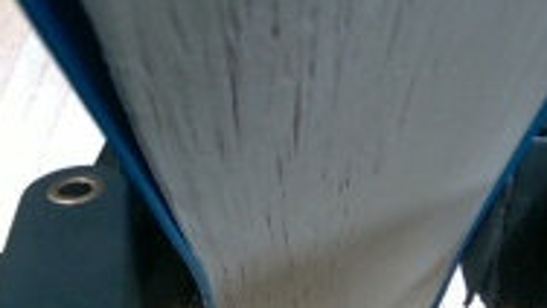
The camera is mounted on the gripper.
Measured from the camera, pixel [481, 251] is 8.7 centimeters away.
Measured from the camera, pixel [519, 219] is 8.3 centimeters away.
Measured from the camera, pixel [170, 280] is 8.6 centimeters away.
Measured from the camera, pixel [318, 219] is 7.3 centimeters away.
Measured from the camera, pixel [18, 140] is 19.0 centimeters away.
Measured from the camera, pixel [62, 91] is 20.1 centimeters away.
